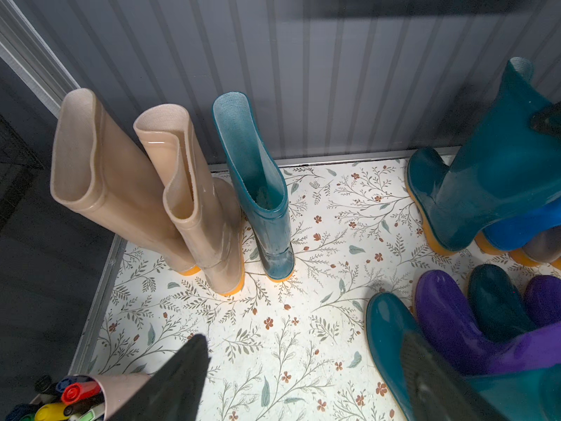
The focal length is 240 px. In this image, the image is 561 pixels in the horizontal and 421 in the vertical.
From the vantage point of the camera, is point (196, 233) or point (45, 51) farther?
point (45, 51)

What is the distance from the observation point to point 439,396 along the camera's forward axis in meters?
0.065

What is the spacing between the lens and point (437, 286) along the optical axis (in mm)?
362

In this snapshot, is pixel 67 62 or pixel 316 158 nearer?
pixel 67 62

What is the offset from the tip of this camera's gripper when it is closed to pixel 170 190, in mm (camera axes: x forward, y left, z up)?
(126, 106, 67)

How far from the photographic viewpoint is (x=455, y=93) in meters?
0.478

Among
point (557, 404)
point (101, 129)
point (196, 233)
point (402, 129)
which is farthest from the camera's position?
point (402, 129)

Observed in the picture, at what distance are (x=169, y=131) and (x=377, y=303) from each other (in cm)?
36.6

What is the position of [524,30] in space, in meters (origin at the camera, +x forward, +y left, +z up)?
(0.380, -0.438, 0.303)

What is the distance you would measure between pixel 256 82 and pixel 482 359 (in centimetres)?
53.7

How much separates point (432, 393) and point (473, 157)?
14.52 inches

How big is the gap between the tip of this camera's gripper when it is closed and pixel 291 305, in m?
0.337

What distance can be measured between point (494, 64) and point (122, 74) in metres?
0.710

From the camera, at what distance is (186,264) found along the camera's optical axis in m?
0.417

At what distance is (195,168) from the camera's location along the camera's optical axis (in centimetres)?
24.0

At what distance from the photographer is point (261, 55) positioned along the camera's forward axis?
423 mm

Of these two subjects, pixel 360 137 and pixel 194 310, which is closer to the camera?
pixel 194 310

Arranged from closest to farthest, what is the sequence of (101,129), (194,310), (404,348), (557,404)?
(404,348), (557,404), (101,129), (194,310)

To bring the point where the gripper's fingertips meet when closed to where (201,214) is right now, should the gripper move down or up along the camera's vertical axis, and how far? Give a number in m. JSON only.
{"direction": "up", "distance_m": 0.047}

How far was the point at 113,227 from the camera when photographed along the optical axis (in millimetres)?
271

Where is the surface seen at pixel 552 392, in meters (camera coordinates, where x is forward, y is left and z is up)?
(0.124, -0.161, -0.101)

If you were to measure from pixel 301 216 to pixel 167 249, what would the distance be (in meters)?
0.256

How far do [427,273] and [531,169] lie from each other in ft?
0.659

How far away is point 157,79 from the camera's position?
0.459 m

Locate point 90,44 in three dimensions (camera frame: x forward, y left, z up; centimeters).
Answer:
(41.1, 30.3, 25.2)

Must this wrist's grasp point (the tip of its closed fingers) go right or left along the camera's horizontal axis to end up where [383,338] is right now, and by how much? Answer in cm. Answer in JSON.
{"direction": "right", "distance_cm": 14.5}

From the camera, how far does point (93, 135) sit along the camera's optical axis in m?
0.269
